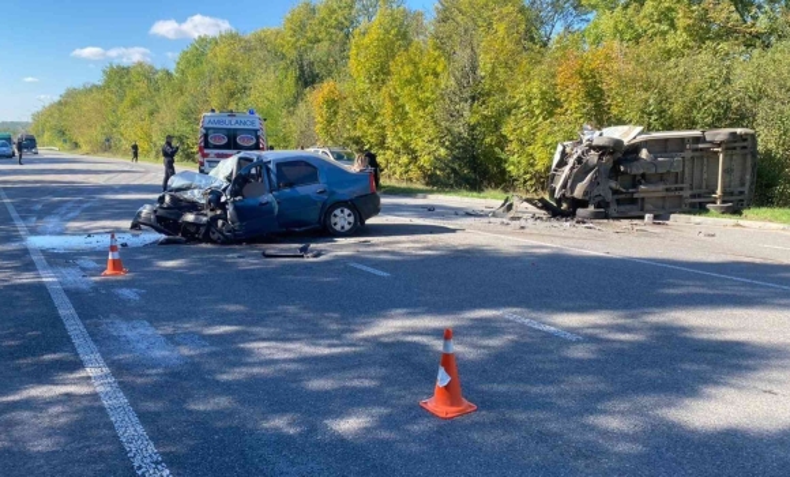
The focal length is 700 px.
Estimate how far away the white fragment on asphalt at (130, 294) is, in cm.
860.9
